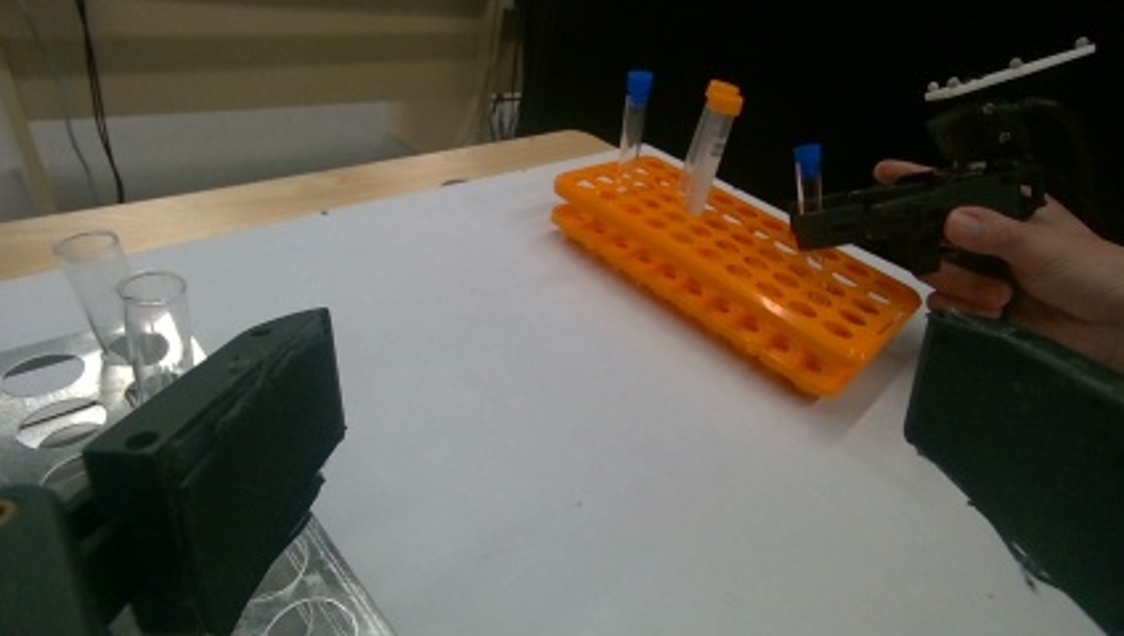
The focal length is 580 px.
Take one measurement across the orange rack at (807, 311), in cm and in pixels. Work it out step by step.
Real size ≈ 24.0 cm
Edges: (560, 177), (879, 351)
Size in pixels = √((879 - 560)² + (351 - 177)²) = 363 px
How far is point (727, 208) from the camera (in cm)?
43.8
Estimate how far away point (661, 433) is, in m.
0.302
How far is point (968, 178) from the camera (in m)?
0.330
